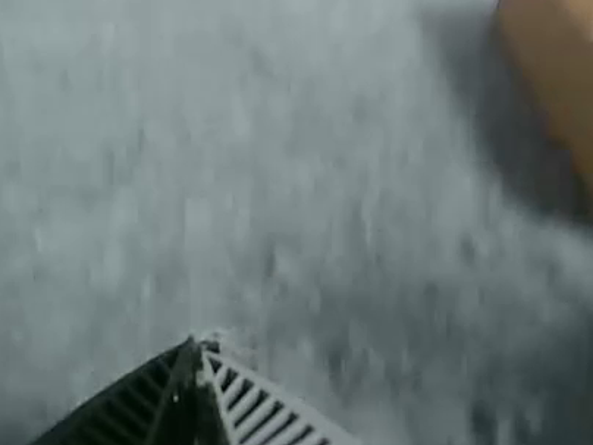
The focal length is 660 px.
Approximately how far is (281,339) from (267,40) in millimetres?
182

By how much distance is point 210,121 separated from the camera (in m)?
0.294

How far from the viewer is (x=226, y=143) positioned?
0.284 m

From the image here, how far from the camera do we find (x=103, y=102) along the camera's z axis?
11.82 inches

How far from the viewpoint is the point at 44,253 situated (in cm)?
23.6

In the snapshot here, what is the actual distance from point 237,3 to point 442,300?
8.48 inches

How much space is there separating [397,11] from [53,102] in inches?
7.36

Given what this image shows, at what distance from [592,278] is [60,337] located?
18.4 centimetres

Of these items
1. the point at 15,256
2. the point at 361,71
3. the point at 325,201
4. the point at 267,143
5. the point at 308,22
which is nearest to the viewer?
the point at 15,256

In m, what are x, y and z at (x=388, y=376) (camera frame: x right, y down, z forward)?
(0.029, 0.049, 0.209)

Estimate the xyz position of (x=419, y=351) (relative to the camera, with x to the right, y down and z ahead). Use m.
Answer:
(0.039, 0.042, 0.216)

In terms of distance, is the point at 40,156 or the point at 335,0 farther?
the point at 335,0

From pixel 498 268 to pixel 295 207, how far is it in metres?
0.077

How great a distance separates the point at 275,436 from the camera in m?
0.099

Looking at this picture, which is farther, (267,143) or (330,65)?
(330,65)

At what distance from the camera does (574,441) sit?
0.199 m

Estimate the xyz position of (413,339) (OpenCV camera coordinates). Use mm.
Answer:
(38, 39, 219)

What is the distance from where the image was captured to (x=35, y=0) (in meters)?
0.360

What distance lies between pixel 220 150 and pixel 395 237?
0.083 metres

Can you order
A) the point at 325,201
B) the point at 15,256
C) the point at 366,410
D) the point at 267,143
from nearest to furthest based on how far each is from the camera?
the point at 366,410 → the point at 15,256 → the point at 325,201 → the point at 267,143

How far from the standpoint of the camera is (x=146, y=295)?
0.738 ft

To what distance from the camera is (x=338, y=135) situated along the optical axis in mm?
291

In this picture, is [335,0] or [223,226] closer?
[223,226]
